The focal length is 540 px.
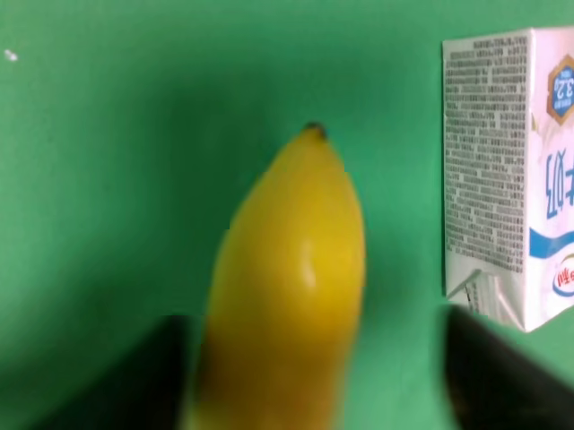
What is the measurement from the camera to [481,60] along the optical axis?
186mm

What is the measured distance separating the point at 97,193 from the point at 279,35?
72 mm

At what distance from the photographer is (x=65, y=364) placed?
155 millimetres

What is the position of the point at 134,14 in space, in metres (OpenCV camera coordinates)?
(-0.040, -0.052, 0.145)

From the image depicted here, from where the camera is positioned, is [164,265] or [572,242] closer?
[164,265]

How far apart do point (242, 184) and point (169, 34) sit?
0.049 m

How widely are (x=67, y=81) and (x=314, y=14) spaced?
0.256ft

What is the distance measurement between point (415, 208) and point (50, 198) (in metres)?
0.132

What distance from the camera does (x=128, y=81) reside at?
14.8 cm

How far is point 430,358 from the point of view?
0.237 m

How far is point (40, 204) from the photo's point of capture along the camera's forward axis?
0.143 metres

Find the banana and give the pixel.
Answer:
(285, 296)

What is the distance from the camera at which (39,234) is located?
144 mm

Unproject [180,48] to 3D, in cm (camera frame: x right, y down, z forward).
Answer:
(-2.9, -4.6, 15.3)

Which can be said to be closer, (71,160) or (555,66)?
(71,160)

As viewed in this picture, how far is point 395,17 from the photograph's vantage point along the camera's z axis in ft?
0.623

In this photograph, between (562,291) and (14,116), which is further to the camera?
(562,291)

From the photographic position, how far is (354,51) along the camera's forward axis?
0.184 meters
